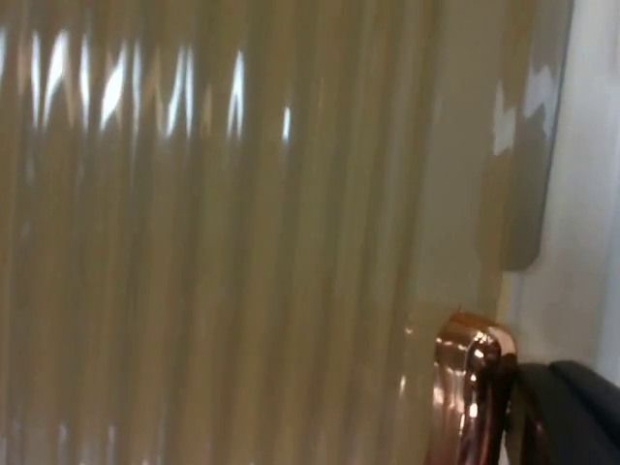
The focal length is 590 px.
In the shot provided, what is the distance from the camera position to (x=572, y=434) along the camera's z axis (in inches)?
4.44

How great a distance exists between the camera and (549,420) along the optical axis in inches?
4.67

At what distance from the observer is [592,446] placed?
10.8 centimetres

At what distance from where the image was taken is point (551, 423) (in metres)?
0.12

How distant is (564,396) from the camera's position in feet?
0.41
